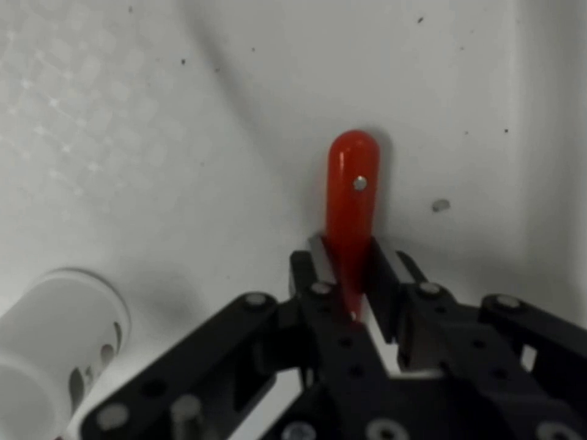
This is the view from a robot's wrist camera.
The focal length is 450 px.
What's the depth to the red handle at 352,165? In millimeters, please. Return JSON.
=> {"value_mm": 152}
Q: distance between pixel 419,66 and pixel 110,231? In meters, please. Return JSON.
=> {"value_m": 0.129}
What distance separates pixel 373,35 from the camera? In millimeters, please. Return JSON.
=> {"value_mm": 152}
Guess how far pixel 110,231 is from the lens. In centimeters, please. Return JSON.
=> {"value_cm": 17.3}
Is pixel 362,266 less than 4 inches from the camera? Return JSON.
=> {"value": false}
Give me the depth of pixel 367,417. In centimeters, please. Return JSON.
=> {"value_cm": 7.5}
